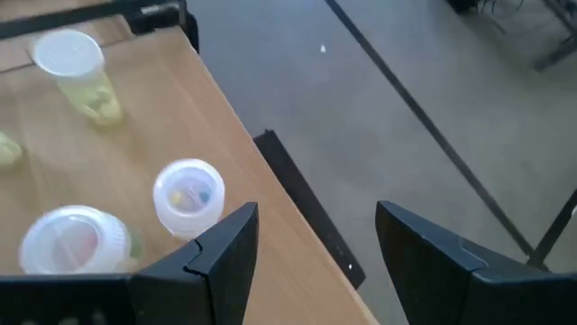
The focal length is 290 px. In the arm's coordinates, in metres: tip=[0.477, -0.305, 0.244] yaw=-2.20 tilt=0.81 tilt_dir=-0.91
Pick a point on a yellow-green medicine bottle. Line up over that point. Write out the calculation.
Yellow-green medicine bottle: pixel (67, 52)
Where the gripper would land: (269, 245)
Offset right in the picture ≈ -0.114 m
Offset up in the picture ≈ 0.074 m
Picture right, in the arm's axes = (cos(yaw), sin(yaw)) = (cos(-2.20), sin(-2.20)) = (-0.589, -0.808)
Picture up, in the arm's axes = (-sin(yaw), cos(yaw)) = (0.808, -0.589)
Move = offset right × picture right + offset up × picture up = -0.114 × (-0.589, -0.808) + 0.074 × (0.808, -0.589) = (0.127, 0.049) m
New position = tip + move = (0.477, -0.305) + (0.127, 0.049) = (0.604, -0.256) m
Length of the move = √(0.127² + 0.049²) = 0.136 m
Lined up before the move (within 0.02 m)? 0.136 ≥ 0.02, so no
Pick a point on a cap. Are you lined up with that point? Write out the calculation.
Cap: pixel (189, 185)
Where the gripper would land: (269, 245)
Offset right in the picture ≈ -0.051 m
Offset up in the picture ≈ 0.016 m
Picture right, in the arm's axes = (cos(yaw), sin(yaw)) = (cos(-2.20), sin(-2.20)) = (-0.589, -0.808)
Picture up, in the arm's axes = (-sin(yaw), cos(yaw)) = (0.808, -0.589)
Move = offset right × picture right + offset up × picture up = -0.051 × (-0.589, -0.808) + 0.016 × (0.808, -0.589) = (0.043, 0.032) m
New position = tip + move = (0.477, -0.305) + (0.043, 0.032) = (0.520, -0.273) m
Length of the move = √(0.043² + 0.032²) = 0.054 m
Lined up (within 0.02 m)? 0.054 ≥ 0.02, so no
